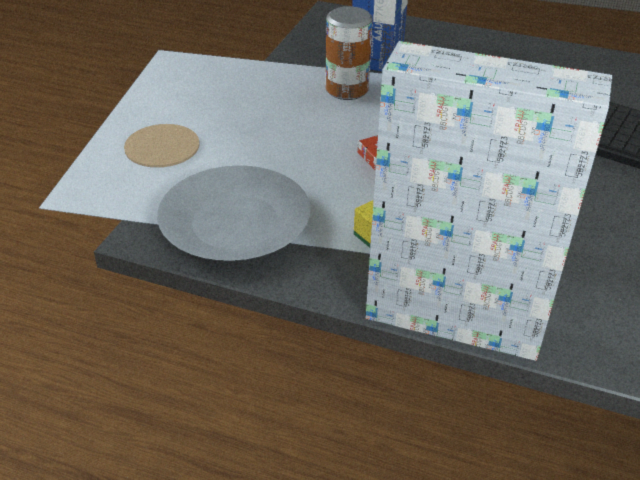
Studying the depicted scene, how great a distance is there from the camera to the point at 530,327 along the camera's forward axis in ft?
2.555

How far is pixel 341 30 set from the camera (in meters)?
1.116

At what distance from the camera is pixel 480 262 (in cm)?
74.8

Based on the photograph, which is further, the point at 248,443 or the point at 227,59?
the point at 248,443

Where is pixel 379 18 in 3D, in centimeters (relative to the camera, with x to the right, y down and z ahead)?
(9.0, -33.7, 120.5)

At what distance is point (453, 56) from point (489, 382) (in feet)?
4.442

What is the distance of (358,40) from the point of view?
1126 mm

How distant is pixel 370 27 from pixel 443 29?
0.292 meters

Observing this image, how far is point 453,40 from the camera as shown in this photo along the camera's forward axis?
134.6 centimetres

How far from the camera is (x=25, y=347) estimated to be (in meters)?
1.965

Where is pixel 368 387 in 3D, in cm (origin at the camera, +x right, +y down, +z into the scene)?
(11.5, 35.0, 188.1)

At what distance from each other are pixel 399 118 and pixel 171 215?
37.6 cm

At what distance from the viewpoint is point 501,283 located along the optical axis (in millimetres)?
756

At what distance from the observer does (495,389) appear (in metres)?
1.880

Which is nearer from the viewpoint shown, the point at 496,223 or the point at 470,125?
the point at 470,125

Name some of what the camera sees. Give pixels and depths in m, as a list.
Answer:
- can [348, 52]: 1.135 m
- box [478, 192]: 0.700 m

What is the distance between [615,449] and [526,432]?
0.636 ft

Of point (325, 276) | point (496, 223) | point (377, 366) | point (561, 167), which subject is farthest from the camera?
point (377, 366)
